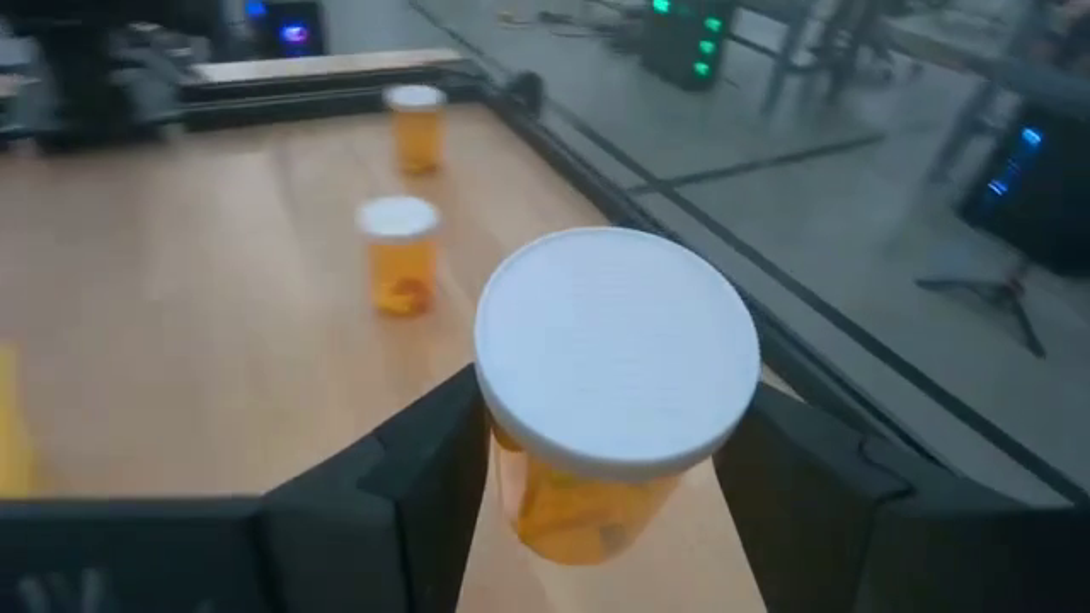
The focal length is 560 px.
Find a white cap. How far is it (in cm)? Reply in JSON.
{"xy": [617, 348], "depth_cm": 8.3}
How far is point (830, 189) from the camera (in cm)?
255.1
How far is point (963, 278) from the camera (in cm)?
208.9
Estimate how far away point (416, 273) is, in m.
0.336
